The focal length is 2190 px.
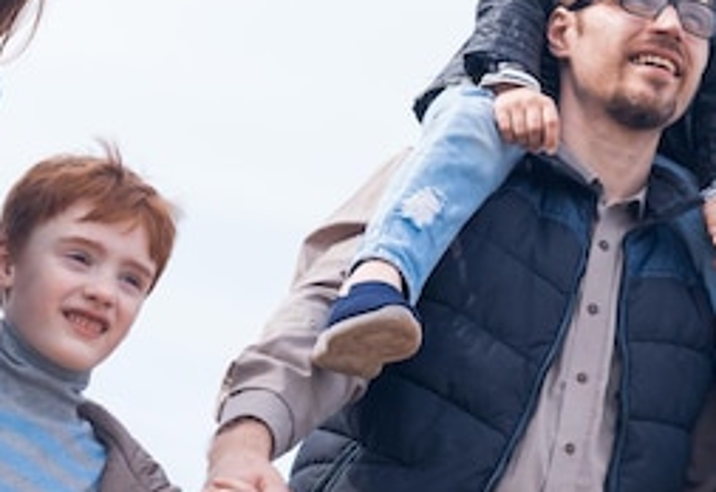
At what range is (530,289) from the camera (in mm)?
5225

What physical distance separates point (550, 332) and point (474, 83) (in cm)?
83

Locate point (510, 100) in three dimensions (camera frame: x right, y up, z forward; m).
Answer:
(0.38, 0.36, 5.38)

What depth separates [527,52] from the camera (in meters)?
5.63

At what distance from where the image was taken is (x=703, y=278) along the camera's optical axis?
218 inches

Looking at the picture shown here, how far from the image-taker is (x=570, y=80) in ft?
18.6

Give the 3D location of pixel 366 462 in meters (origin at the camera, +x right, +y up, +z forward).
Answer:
(0.02, -0.50, 5.09)

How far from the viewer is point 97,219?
5173mm

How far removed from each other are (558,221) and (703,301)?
43cm

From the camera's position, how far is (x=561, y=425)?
5.14 m

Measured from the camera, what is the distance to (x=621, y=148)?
5533 millimetres

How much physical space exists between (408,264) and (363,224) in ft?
1.22

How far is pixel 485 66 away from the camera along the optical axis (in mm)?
5667

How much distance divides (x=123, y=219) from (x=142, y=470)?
0.60 meters

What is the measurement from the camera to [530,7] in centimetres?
577

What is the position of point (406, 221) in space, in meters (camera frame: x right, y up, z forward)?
(0.11, 0.06, 5.11)

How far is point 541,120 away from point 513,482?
0.89m

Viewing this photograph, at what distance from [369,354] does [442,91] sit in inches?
41.0
